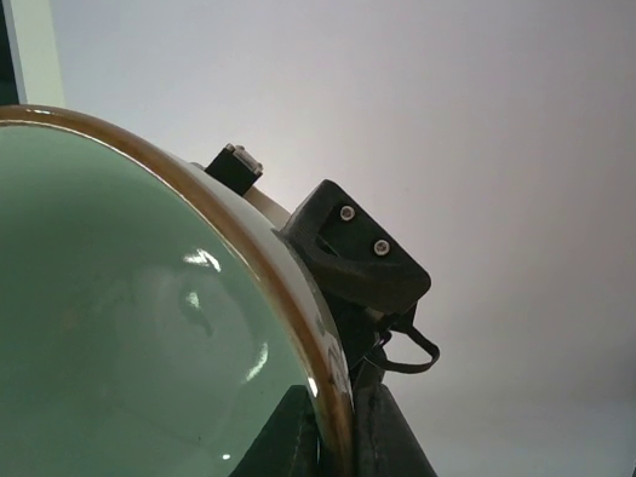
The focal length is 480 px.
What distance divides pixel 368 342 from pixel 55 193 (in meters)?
0.141

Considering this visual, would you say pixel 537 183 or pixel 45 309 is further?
pixel 537 183

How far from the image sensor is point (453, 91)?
58.4 centimetres

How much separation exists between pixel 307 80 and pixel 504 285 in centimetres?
38.6

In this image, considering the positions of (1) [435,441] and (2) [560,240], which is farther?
(1) [435,441]

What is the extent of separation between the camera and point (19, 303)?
0.434 ft

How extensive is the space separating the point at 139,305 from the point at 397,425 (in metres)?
0.092

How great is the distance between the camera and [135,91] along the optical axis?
0.751 m

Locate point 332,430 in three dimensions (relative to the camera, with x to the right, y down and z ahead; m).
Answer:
(0.002, 0.029, 0.072)

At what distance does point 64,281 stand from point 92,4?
75.7 cm

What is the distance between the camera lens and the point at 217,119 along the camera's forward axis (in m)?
0.713

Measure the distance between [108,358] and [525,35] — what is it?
56.9 cm

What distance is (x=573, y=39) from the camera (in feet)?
1.716

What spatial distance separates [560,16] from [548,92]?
0.082 m

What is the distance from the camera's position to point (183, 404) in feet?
0.447

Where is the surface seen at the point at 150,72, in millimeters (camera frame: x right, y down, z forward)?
(-255, -254, 731)

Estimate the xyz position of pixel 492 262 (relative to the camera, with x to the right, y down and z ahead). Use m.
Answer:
(0.234, 0.032, 0.628)

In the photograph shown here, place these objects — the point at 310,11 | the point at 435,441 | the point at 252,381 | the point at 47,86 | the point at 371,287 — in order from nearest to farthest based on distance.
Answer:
the point at 252,381 < the point at 371,287 < the point at 310,11 < the point at 435,441 < the point at 47,86

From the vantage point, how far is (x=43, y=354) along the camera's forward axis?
137 mm

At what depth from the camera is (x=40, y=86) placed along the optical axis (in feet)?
2.680

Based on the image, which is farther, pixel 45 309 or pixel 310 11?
pixel 310 11

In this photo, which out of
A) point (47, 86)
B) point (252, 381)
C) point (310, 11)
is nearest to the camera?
point (252, 381)

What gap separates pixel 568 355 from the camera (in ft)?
2.059
